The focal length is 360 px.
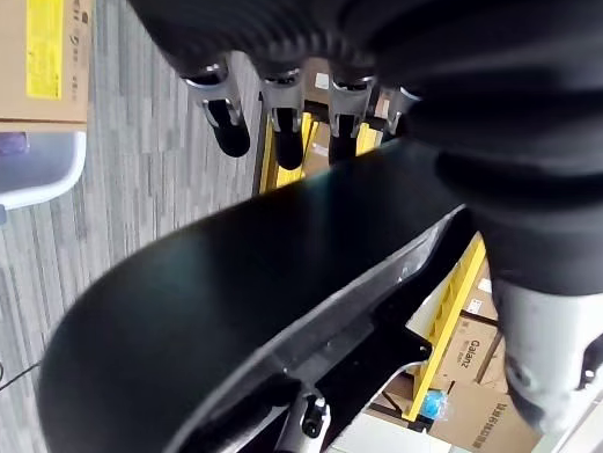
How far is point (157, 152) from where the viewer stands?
4.347 ft

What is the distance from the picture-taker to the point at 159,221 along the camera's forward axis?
4.673 feet

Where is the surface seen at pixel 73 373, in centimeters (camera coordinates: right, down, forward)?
(-6.1, 4.0, 10.0)

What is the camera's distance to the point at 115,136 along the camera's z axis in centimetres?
114.0

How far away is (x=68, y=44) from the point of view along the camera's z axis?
1.251 feet

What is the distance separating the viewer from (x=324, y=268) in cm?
10.1

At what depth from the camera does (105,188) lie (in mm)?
1158

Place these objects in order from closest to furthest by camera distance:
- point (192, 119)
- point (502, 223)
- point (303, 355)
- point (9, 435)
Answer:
point (502, 223) → point (303, 355) → point (9, 435) → point (192, 119)

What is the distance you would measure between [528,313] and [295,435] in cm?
15.0

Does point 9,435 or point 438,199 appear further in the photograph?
point 9,435

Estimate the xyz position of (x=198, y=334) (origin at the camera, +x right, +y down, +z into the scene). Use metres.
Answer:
(-0.026, 0.028, 0.094)

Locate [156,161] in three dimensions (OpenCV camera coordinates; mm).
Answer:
(-500, -222, 1330)

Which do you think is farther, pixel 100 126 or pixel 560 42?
pixel 100 126

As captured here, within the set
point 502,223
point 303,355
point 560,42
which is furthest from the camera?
point 303,355

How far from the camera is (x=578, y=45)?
61 mm

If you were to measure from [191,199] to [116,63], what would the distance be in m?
0.607

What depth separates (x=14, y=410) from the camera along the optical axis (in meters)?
1.063

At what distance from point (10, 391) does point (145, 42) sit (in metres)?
1.057

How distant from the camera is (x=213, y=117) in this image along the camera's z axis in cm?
18.7

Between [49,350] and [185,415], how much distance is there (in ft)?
0.168

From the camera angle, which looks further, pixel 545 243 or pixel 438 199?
pixel 438 199

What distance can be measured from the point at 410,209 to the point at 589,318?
0.064m

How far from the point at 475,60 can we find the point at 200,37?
0.066 m
